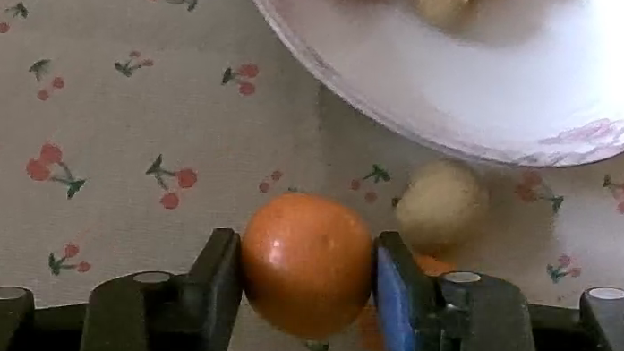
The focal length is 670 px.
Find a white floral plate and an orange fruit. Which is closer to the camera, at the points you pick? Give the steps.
White floral plate: pixel (569, 64), depth ≈ 24.7 cm
Orange fruit: pixel (305, 254), depth ≈ 14.1 cm
Comparison: 14.1 < 24.7
Closer to the camera: orange fruit
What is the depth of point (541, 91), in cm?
23.8
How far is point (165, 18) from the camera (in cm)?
23.0
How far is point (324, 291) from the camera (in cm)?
13.9
